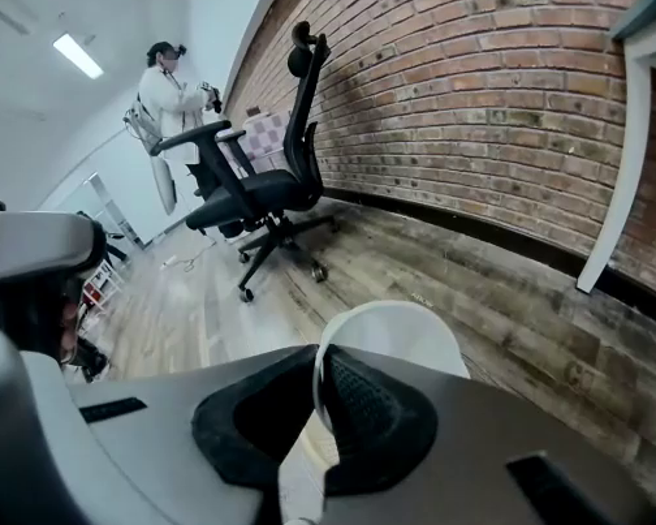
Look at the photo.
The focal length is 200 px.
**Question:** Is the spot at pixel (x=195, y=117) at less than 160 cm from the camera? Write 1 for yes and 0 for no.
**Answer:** 1

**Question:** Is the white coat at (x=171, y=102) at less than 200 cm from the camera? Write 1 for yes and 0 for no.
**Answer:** 1

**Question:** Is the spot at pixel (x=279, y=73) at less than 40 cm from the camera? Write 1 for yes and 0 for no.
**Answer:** 0

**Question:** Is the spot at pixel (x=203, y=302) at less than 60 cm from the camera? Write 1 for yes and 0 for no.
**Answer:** 0

